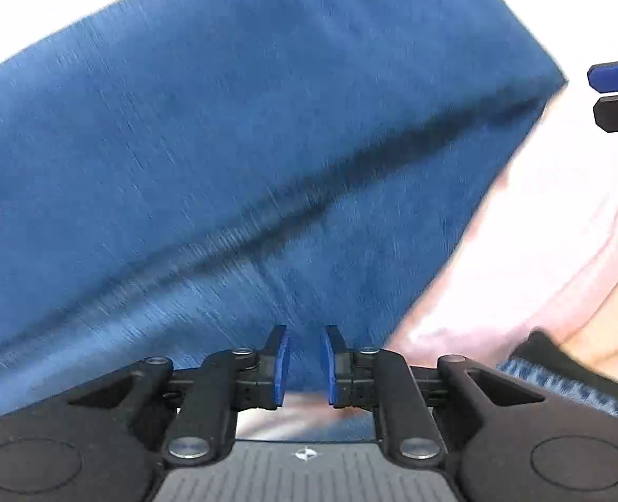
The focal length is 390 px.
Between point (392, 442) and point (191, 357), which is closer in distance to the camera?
point (392, 442)

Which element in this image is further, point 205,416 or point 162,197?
point 162,197

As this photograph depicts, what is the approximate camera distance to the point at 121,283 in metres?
0.18

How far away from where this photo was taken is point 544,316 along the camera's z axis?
227mm

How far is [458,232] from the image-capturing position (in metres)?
0.21

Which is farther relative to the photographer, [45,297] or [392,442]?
[45,297]

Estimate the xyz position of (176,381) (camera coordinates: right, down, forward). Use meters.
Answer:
(-0.033, 0.033, 0.090)

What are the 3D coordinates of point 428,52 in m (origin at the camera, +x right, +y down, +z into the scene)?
(0.074, -0.122, 0.210)

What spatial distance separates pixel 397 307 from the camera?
0.664 feet

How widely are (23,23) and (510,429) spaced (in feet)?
1.26

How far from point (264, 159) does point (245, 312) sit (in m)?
0.08

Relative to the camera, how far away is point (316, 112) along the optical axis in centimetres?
19.7

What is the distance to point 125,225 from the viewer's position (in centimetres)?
18.2

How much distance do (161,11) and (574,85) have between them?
0.951 ft

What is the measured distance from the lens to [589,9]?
22.9cm

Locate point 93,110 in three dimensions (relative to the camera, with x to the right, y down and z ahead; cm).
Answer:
(-12.0, -7.7, 18.3)

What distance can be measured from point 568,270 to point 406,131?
0.15 m

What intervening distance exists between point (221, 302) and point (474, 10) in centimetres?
25.4

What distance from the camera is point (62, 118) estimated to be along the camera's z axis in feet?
0.59

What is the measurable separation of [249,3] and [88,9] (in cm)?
13.3

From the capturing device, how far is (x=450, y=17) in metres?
0.22
